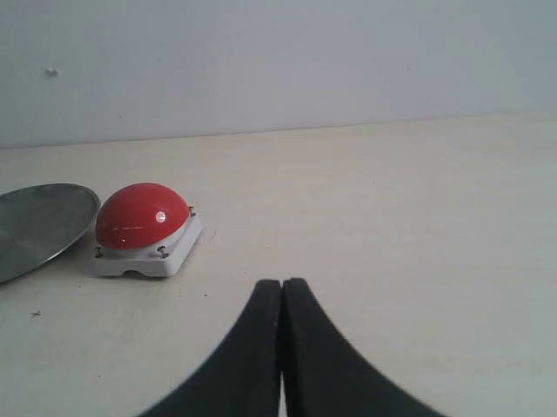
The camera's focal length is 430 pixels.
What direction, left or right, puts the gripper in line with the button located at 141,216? Left
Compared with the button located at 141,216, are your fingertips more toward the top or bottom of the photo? Bottom
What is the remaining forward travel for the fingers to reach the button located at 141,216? Roughly 269mm
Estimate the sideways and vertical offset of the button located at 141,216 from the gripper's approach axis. Left by 125mm and down by 87mm
